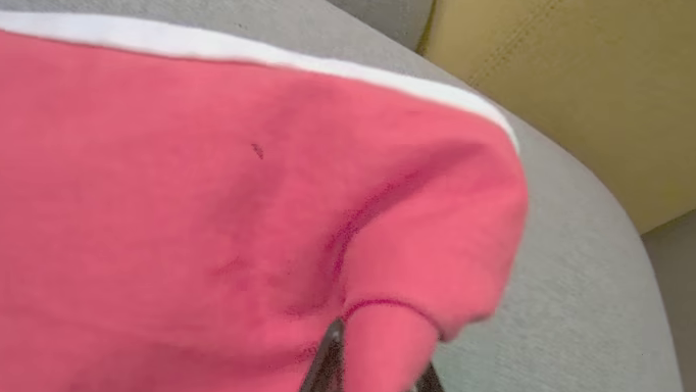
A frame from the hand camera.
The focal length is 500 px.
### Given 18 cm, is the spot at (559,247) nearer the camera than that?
no

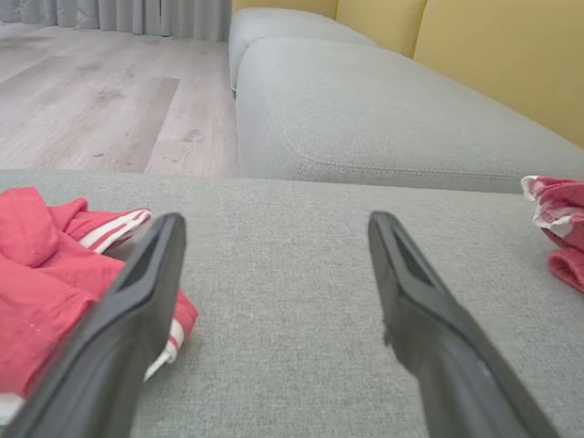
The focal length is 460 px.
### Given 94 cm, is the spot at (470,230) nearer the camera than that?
yes

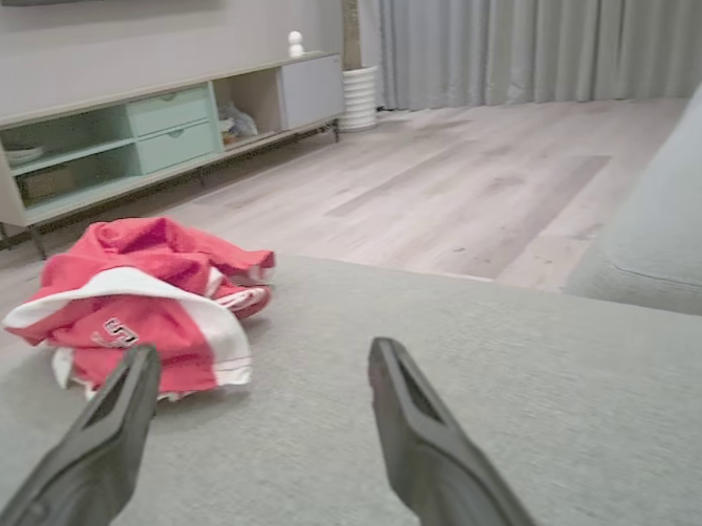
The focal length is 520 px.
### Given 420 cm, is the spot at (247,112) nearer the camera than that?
yes

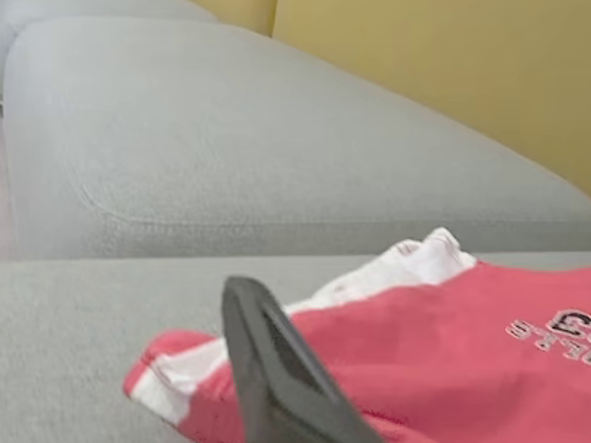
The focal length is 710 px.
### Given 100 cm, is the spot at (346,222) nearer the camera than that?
yes

